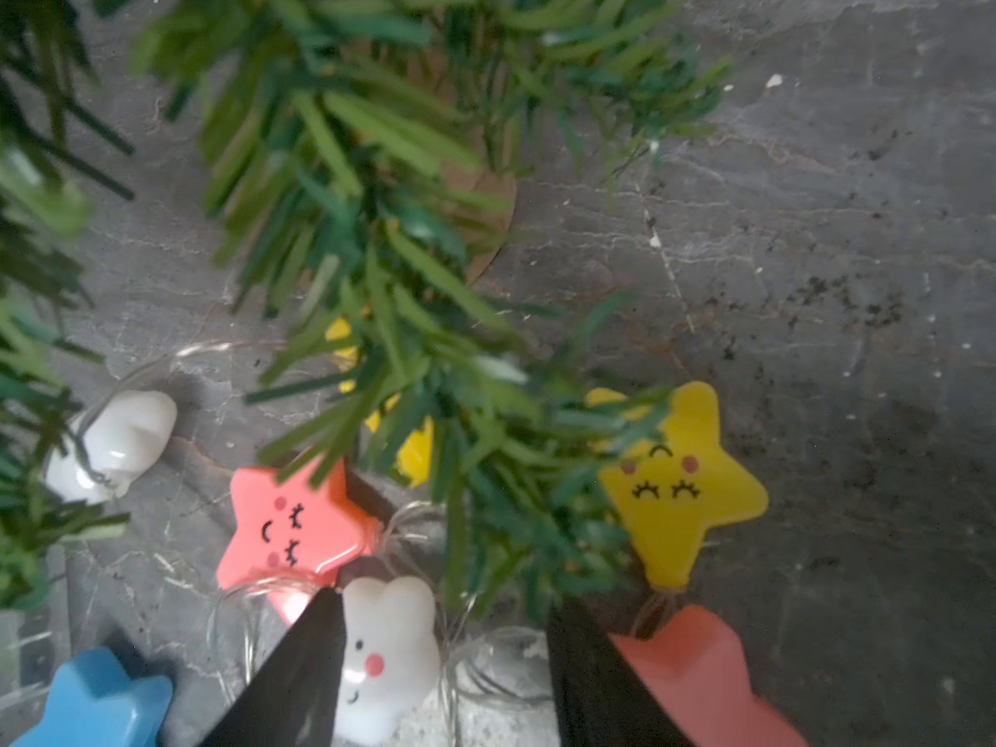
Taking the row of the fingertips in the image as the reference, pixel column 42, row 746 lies below it.
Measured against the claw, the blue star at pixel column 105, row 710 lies left.
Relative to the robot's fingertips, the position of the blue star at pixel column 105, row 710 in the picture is lower.
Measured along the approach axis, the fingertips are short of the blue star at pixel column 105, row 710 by 0.022 m.
